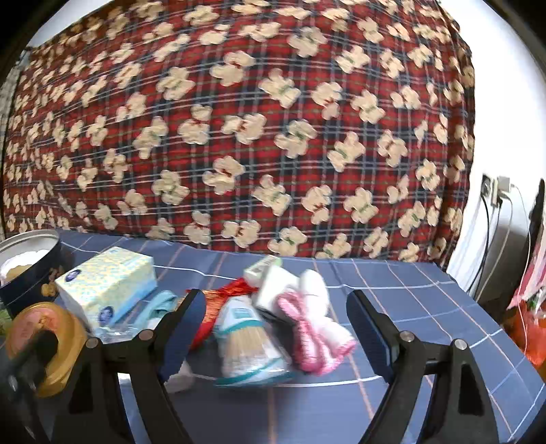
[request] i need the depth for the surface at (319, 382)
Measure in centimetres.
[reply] 17 centimetres
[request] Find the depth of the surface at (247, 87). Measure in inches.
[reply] 12 inches
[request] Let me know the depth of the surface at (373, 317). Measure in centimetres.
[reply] 8 centimetres
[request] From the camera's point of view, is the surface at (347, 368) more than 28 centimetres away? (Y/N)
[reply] N
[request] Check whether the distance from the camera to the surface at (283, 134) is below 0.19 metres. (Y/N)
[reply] N
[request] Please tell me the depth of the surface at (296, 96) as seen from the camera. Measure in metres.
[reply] 0.32 metres
